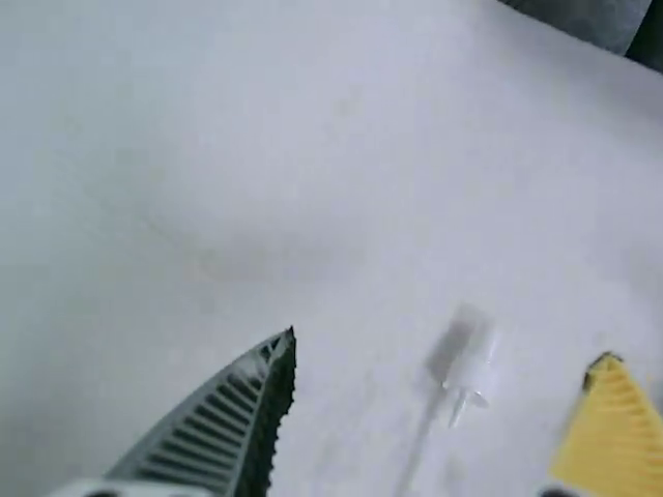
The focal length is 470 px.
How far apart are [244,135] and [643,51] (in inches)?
11.27

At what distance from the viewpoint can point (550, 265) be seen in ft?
0.843

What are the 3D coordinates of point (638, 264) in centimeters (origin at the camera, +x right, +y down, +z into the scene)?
(17.1, 0.7, 26.2)

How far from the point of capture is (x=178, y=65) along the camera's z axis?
0.982 feet

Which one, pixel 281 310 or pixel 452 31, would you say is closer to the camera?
pixel 281 310

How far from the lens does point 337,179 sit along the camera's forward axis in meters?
0.271

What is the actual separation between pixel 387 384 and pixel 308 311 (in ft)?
0.175

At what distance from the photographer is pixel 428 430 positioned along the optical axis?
8.65 inches

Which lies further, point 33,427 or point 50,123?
point 50,123

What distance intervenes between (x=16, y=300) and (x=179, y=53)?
178mm

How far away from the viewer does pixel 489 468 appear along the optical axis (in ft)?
0.703

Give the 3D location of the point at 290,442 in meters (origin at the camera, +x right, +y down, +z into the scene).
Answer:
(-0.019, 0.088, 0.216)

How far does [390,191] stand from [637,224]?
0.145 m

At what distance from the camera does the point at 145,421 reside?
217mm

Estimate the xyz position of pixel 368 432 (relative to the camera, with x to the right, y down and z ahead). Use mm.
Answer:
(17, 84, 218)

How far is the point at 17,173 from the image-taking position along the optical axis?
26.6 cm

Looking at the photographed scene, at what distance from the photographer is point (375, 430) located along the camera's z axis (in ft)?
0.718

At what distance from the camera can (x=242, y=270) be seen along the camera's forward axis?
247 mm

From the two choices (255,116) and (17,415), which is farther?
(255,116)

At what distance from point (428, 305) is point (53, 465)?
0.191 metres

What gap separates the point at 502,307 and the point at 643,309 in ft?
0.255
